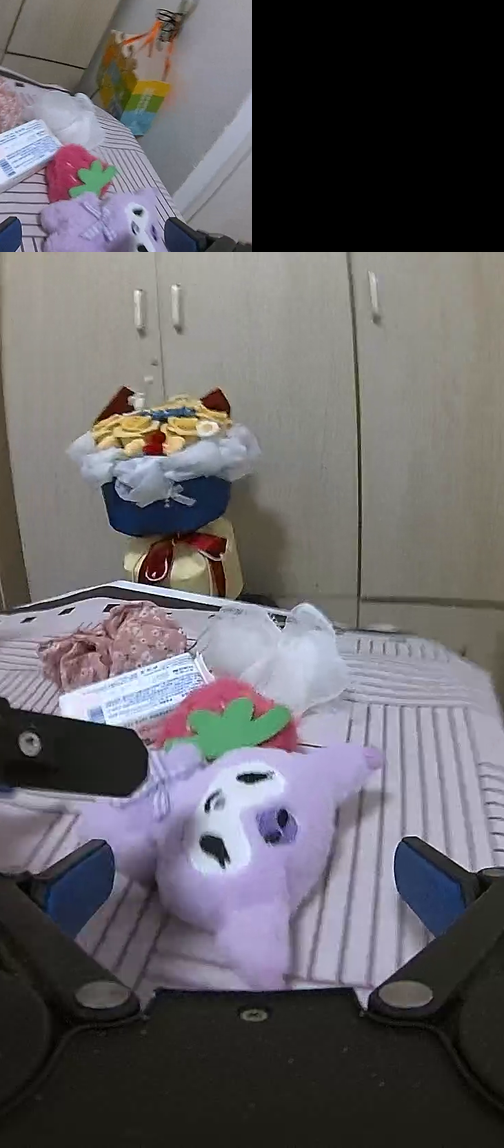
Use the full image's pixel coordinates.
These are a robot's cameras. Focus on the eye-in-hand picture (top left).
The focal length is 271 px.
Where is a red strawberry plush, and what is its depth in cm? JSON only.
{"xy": [74, 174], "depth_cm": 22.4}
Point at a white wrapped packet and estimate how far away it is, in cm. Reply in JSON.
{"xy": [12, 156], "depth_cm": 21.4}
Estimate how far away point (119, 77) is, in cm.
69.7
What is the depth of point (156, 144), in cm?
72.7
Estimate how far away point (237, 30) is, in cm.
52.4
